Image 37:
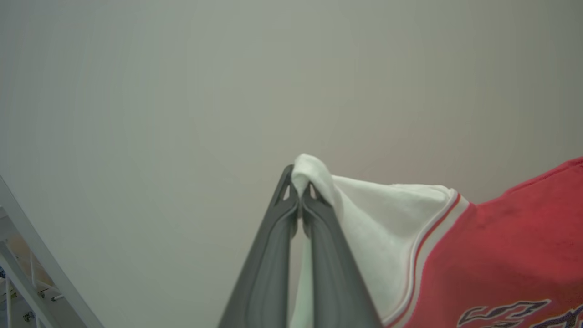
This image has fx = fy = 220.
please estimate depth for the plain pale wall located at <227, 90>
37.9 cm
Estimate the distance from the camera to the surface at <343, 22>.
37.6 cm
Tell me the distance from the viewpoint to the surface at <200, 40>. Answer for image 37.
36.5 cm
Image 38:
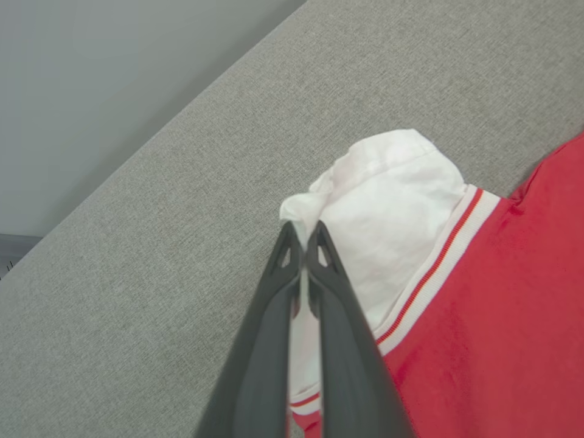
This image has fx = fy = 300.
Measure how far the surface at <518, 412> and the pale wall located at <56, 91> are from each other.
55.0 cm
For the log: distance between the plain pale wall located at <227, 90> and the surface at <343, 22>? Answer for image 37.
22.8 cm
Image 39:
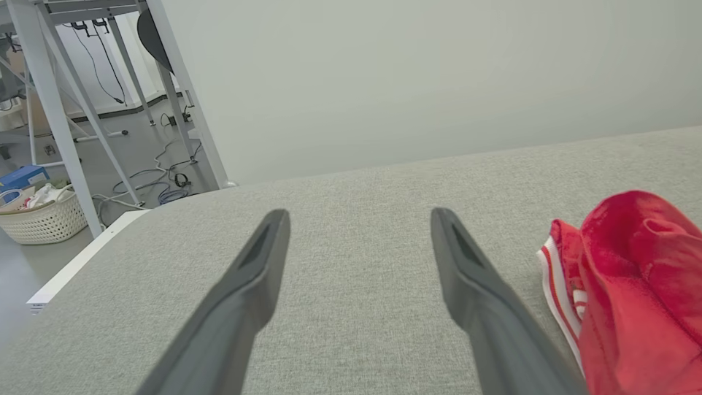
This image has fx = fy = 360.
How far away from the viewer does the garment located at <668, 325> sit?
17.9 cm
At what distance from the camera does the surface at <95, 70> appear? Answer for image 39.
245.2 cm
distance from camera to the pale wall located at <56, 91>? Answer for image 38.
37.2 cm
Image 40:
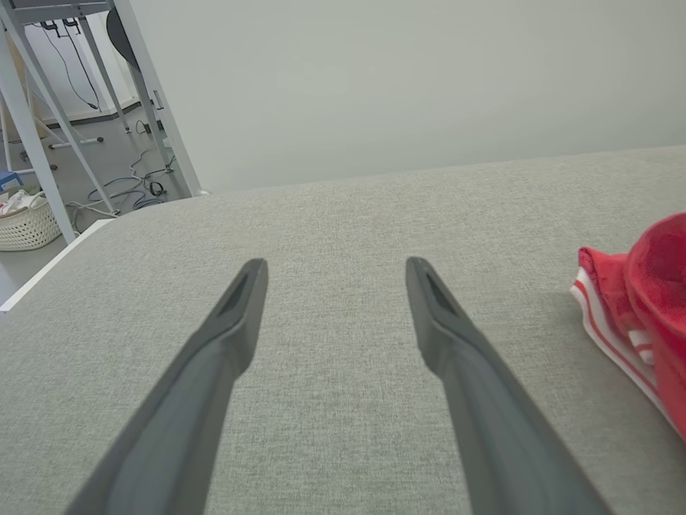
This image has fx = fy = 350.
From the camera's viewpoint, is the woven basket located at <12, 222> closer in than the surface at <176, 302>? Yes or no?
no
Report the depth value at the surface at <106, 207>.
141.4 cm
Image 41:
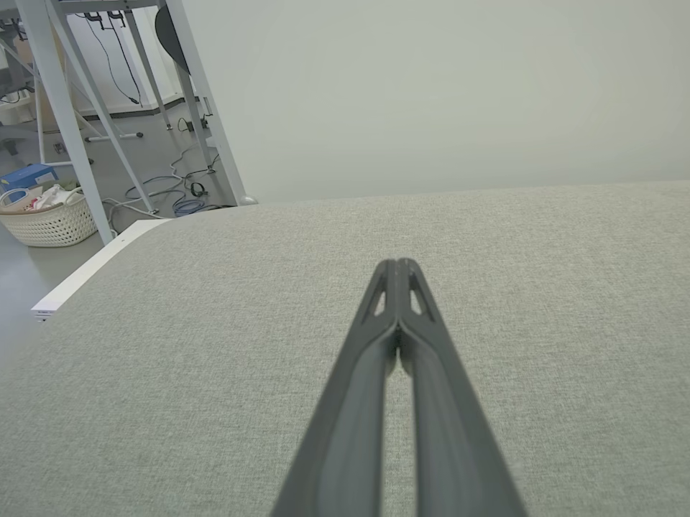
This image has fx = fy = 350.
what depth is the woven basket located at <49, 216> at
129.1 cm
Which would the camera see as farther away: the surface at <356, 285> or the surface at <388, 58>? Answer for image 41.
the surface at <388, 58>
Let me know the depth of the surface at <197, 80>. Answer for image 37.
37.4 cm
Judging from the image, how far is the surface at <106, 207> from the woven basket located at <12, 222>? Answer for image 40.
33.6 cm
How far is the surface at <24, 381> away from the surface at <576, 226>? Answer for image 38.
38.0 cm
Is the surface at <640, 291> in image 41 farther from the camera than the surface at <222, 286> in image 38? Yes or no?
yes
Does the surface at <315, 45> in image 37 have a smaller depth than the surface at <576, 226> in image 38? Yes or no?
no
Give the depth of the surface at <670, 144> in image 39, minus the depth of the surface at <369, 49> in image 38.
20.0 cm
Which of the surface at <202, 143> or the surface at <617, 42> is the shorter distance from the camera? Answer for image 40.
the surface at <617, 42>
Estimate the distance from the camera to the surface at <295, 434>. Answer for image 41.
22.8 cm
